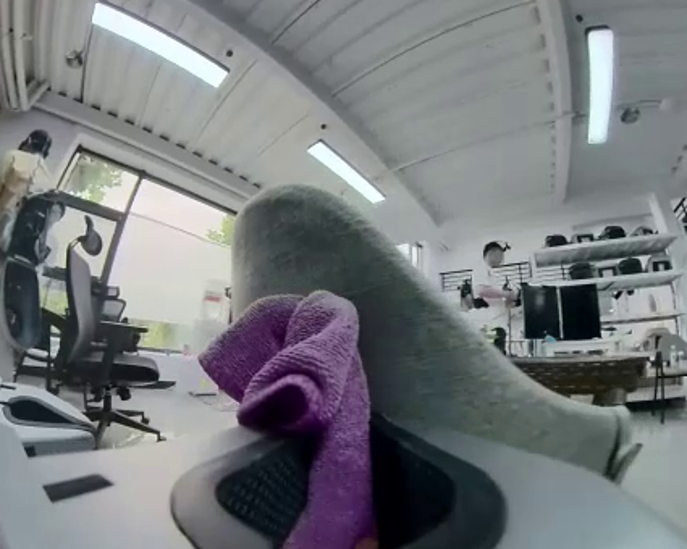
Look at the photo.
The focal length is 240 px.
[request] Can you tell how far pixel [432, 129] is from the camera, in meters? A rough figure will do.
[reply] approximately 2.4 metres
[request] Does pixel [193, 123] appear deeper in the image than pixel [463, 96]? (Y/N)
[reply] Y
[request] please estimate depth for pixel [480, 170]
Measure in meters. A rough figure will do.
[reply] approximately 2.9 metres
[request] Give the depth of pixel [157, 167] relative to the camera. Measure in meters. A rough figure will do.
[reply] approximately 2.6 metres
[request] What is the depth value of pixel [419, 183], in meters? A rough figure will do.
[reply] approximately 3.3 metres
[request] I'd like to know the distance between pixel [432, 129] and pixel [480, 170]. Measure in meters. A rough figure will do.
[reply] approximately 1.0 metres
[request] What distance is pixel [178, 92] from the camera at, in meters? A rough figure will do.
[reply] approximately 2.0 metres
